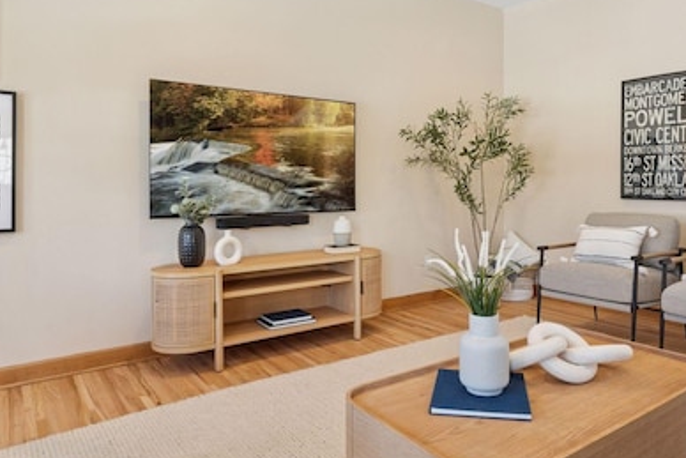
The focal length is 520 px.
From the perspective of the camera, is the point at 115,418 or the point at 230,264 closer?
the point at 115,418

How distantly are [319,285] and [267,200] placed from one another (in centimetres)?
71

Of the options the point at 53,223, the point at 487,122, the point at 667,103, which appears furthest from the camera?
the point at 487,122

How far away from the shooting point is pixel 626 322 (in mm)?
3975

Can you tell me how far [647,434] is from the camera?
1.52 m

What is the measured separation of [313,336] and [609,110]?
3.07 m

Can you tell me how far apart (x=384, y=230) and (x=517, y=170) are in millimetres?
1352

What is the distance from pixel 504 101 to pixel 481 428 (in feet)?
12.6

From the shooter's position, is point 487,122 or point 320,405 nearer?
point 320,405

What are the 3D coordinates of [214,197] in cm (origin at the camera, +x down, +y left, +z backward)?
(-23, 83, -350)

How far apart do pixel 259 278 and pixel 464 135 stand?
2386 millimetres

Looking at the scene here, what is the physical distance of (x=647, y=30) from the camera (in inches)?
150

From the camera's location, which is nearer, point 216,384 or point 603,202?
point 216,384

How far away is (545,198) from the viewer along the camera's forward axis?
473 centimetres

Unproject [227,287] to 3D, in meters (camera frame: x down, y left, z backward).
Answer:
(0.36, 0.73, -3.48)

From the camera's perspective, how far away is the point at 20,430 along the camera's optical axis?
254 centimetres

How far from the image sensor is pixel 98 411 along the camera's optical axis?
2.72m

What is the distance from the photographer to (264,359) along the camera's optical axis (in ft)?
11.1

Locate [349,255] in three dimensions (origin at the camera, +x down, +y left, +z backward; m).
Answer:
(0.17, -0.06, -3.72)

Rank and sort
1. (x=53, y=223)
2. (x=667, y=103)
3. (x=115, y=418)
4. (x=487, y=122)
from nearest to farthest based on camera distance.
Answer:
(x=115, y=418)
(x=53, y=223)
(x=667, y=103)
(x=487, y=122)

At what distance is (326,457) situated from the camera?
216 cm

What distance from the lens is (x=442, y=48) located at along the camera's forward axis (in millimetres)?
4583

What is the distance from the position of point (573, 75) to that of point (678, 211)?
4.93ft
